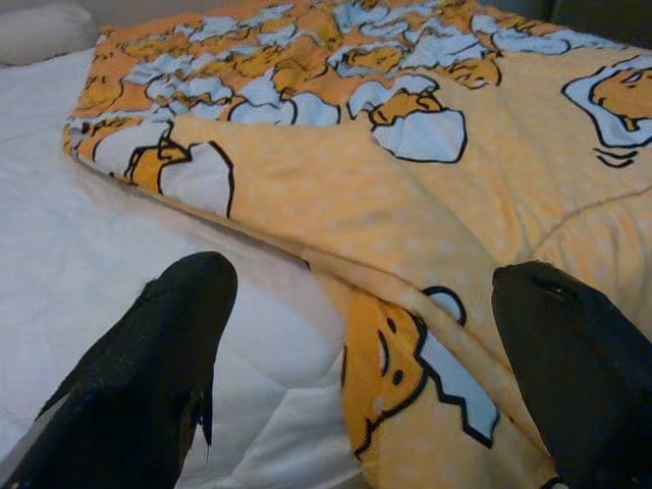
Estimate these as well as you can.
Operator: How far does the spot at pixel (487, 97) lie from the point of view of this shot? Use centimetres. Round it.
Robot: 58
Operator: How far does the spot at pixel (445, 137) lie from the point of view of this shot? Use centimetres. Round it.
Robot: 50
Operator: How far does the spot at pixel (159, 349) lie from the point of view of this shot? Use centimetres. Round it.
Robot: 6
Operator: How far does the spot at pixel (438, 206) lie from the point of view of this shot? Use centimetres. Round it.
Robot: 35
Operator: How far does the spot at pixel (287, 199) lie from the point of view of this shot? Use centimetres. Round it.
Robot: 37
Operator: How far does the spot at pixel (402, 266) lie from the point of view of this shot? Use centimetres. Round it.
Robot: 31
